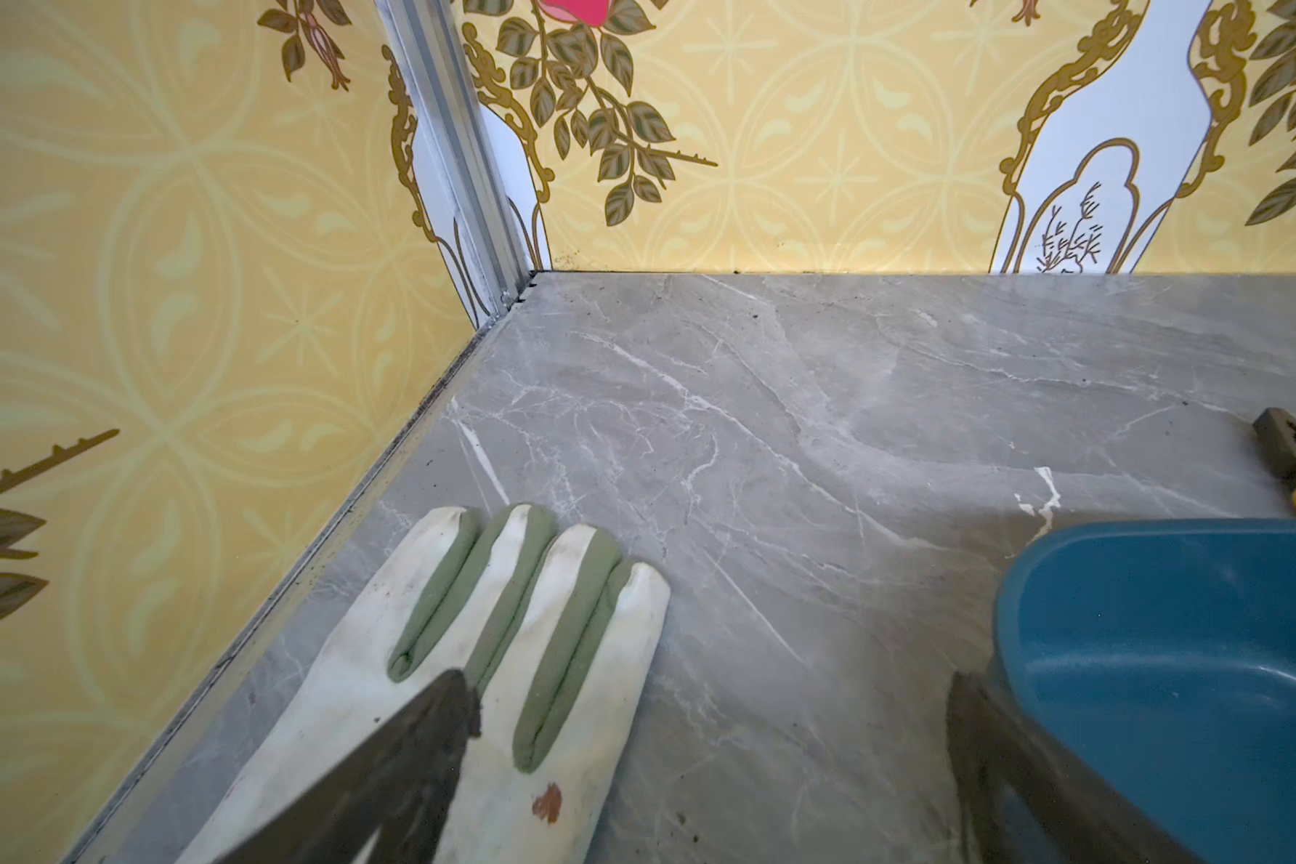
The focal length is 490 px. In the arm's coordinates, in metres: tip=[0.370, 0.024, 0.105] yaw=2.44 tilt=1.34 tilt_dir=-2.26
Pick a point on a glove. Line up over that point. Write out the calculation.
Glove: pixel (520, 607)
Where the gripper would land: (718, 836)
Gap right in the picture: about -0.085 m
Gap up in the picture: about 0.075 m
Picture right, in the arm's axes = (cos(yaw), sin(yaw)) = (cos(2.44), sin(2.44)) = (-0.764, 0.645)
Picture up, in the arm's axes = (-sin(yaw), cos(yaw)) = (-0.645, -0.764)
Move = gap right * picture right + gap up * picture up = -0.085 * (-0.764, 0.645) + 0.075 * (-0.645, -0.764) = (0.017, -0.112) m
Goal = tip + move = (0.370, 0.024) + (0.017, -0.112) = (0.387, -0.088) m
Length of the move = sqrt(0.017^2 + (-0.112)^2) = 0.113 m
Lined up already (within 0.02 m)? 0.113 >= 0.02, so no
